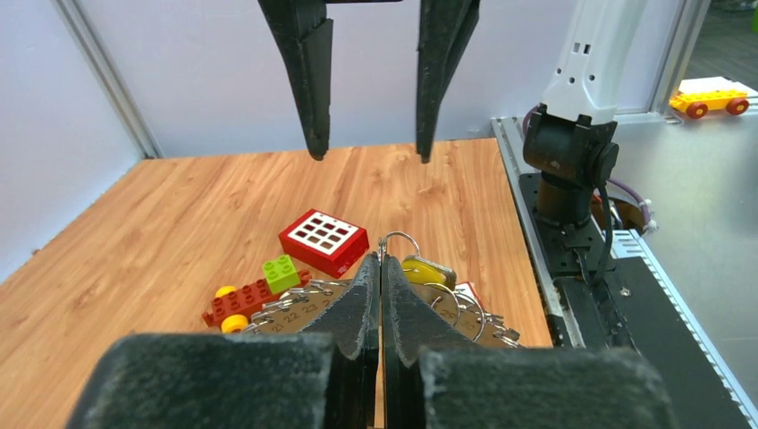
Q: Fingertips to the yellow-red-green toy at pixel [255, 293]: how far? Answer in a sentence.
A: Measured at the fingertips, my distance to the yellow-red-green toy at pixel [255, 293] is 315 millimetres.
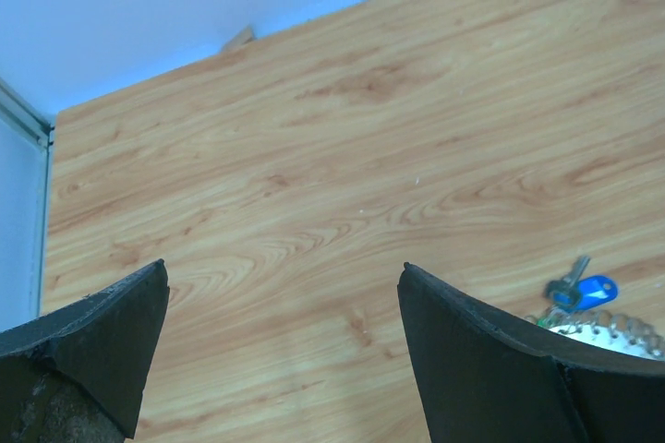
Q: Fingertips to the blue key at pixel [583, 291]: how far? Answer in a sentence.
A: Measured at the fingertips, my distance to the blue key at pixel [583, 291] is 298 millimetres.
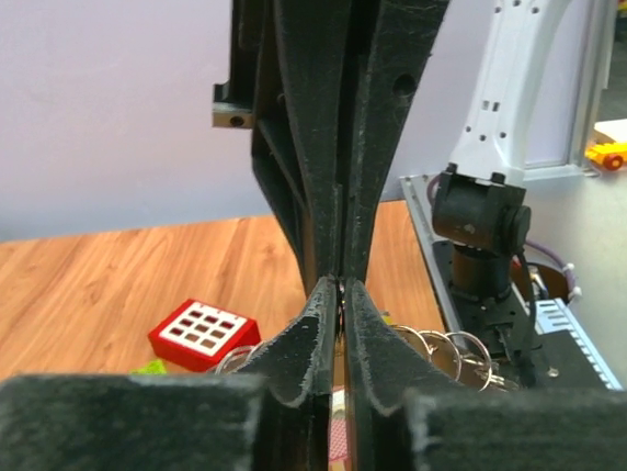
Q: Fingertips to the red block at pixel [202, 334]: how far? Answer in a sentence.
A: Measured at the fingertips, my distance to the red block at pixel [202, 334] is 368 millimetres.
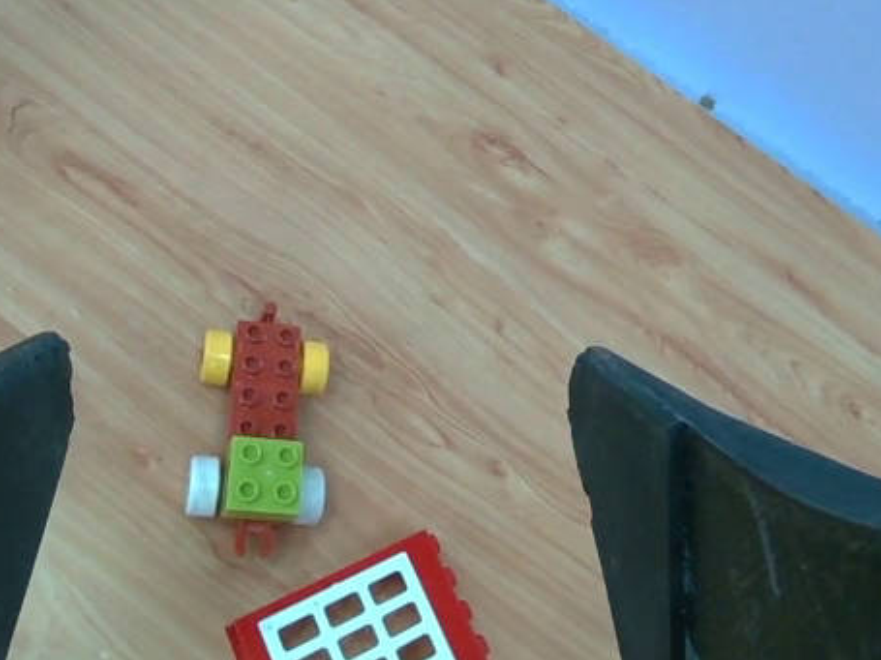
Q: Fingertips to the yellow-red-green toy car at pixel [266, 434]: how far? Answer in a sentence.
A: Measured at the fingertips, my distance to the yellow-red-green toy car at pixel [266, 434] is 248 millimetres.
